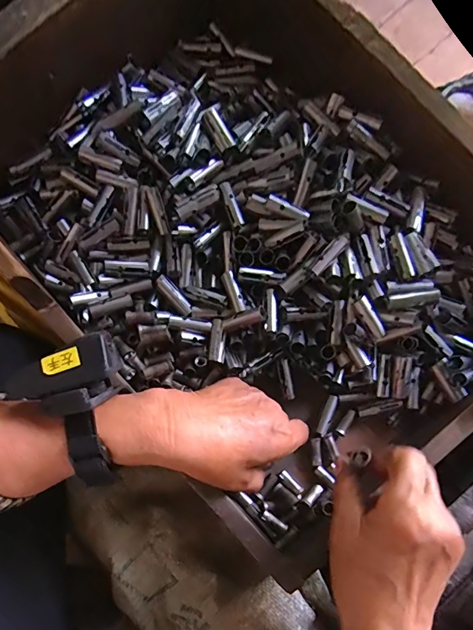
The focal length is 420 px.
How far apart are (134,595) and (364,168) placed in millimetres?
418

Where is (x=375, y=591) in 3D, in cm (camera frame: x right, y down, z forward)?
(8.1, 16.3, 21.3)

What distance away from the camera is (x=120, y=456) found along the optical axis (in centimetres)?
25.0

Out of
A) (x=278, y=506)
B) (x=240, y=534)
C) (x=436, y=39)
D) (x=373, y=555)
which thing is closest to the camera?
(x=373, y=555)

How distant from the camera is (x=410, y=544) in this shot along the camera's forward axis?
216 mm

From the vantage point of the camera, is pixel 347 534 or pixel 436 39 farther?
pixel 436 39

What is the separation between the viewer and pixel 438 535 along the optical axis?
219mm

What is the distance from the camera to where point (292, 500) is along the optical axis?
340 mm

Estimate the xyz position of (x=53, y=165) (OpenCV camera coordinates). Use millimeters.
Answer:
(-165, -119, 401)

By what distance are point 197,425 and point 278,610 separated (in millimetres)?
195

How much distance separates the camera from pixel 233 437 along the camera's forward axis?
273 millimetres

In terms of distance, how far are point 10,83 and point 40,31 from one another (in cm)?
4.2

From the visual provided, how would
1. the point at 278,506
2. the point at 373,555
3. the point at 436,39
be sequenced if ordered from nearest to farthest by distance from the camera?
1. the point at 373,555
2. the point at 278,506
3. the point at 436,39

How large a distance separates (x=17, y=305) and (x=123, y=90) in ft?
0.69

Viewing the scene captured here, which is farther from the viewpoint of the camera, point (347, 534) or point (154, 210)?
point (154, 210)

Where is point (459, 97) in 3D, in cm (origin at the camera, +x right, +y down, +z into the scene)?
(29.1, -26.3, 68.1)

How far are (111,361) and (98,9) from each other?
0.29 meters

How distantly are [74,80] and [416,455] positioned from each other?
41.0 cm

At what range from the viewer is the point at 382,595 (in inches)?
8.36

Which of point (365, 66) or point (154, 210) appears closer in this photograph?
point (154, 210)

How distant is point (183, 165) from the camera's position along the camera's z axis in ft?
1.25

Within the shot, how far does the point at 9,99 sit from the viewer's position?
37.3 cm

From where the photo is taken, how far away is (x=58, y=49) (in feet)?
1.26
